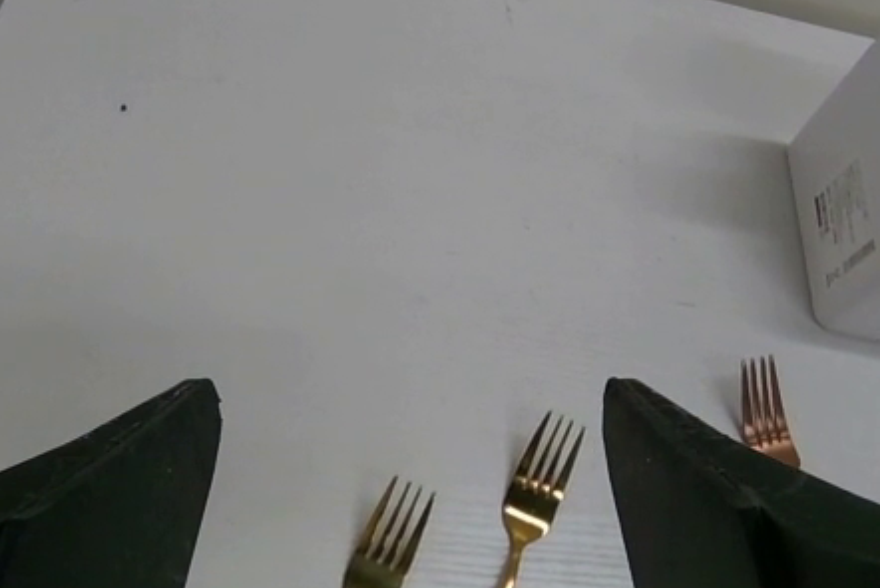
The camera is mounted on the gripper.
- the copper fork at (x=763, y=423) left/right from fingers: right by 7 in
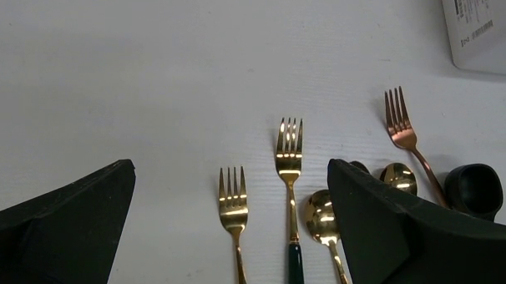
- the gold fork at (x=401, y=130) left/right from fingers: right by 6 in
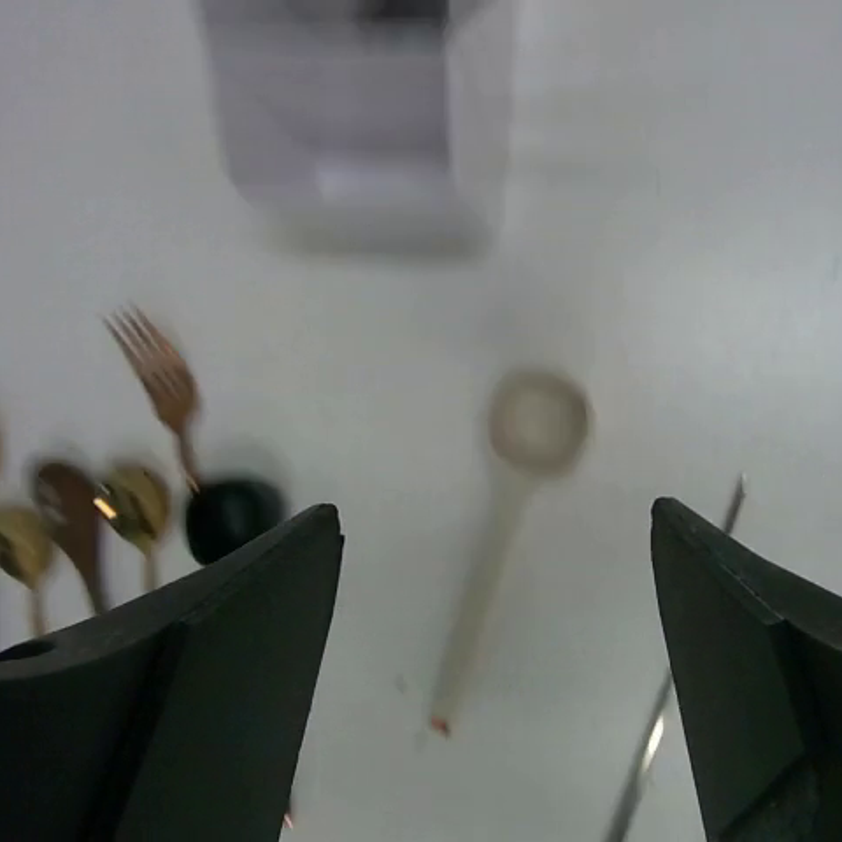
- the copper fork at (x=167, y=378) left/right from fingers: left by 7 in
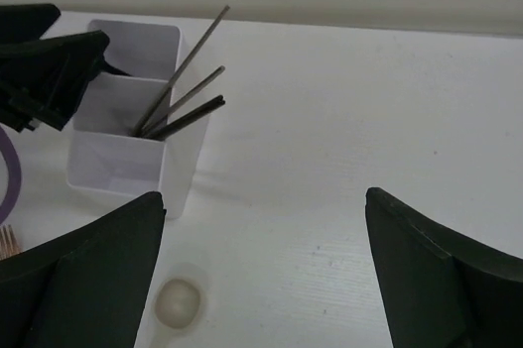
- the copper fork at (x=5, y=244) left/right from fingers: left by 11 in
